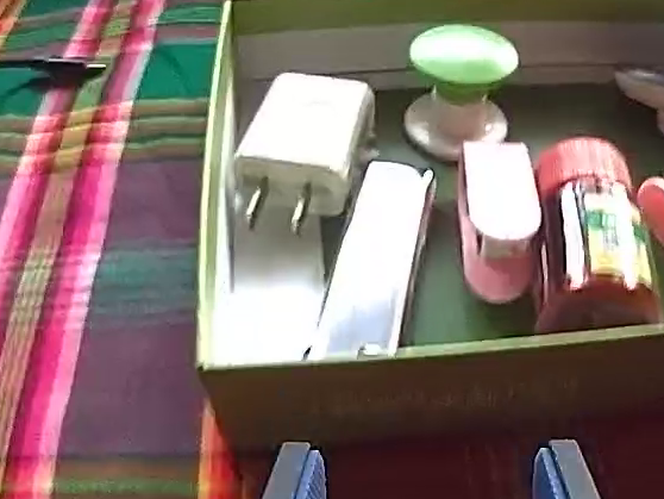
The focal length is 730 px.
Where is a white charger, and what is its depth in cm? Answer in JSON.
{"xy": [305, 136], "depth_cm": 20.3}
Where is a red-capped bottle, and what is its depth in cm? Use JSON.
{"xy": [592, 239], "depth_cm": 16.8}
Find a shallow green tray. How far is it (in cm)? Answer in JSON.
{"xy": [544, 387], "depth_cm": 15.9}
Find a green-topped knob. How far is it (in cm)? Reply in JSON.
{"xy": [459, 58], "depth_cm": 21.5}
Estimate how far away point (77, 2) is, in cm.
29.7
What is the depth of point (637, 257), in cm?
16.8
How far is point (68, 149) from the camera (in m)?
0.229
